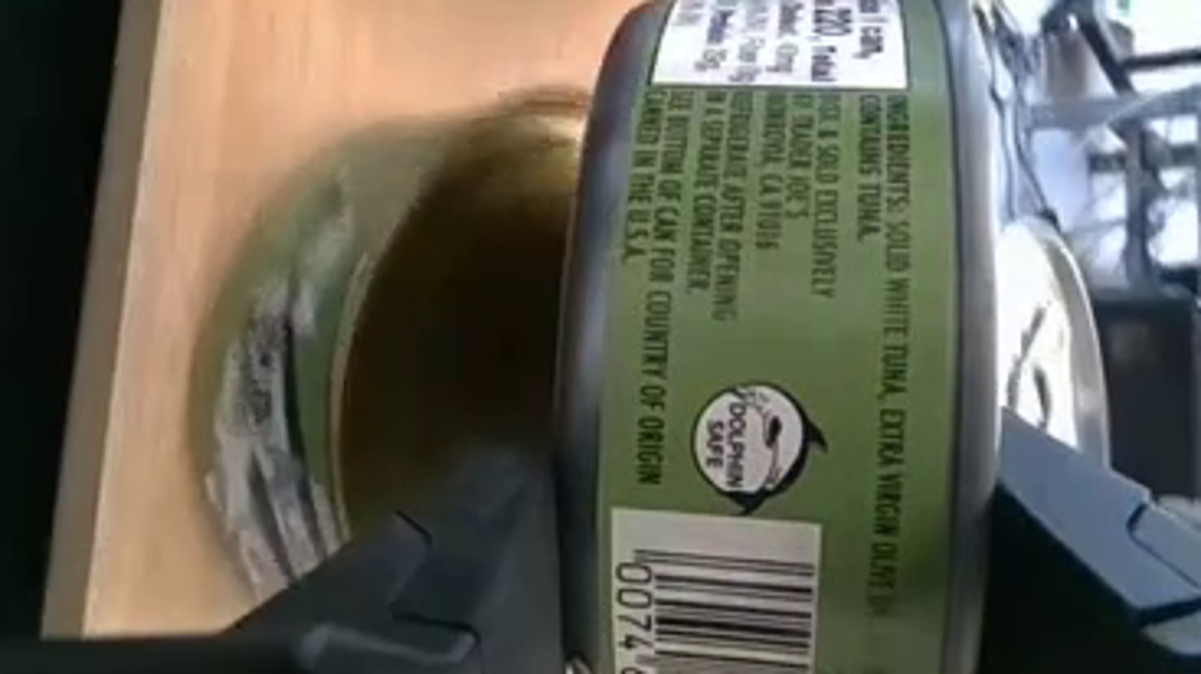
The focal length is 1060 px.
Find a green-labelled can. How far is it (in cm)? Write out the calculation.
Pixel: (777, 269)
Edge pixels: (557, 392), (993, 392)
Span in the image = 993 - 557 = 436 px
Actual span ≈ 3.2 cm
Depth = focal length * actual span / span in the image = 1060 * 3.2 / 436 = 7.8 cm
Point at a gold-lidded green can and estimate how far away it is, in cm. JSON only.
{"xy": [368, 368], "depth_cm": 12.0}
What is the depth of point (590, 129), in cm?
8.8
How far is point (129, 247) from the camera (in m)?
0.131
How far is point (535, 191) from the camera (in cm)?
14.1
